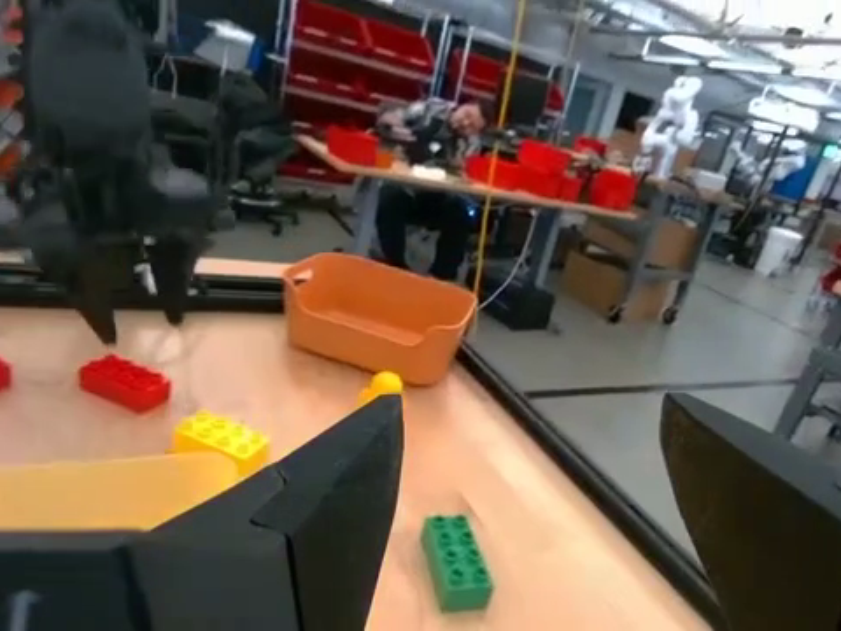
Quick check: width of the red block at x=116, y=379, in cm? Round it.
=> 3 cm
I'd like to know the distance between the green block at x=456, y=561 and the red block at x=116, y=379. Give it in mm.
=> 307 mm
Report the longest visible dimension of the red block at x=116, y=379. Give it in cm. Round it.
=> 7 cm
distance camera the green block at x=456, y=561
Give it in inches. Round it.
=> 14 in
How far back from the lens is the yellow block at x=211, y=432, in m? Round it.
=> 0.41 m
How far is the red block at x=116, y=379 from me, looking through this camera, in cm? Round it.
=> 45 cm
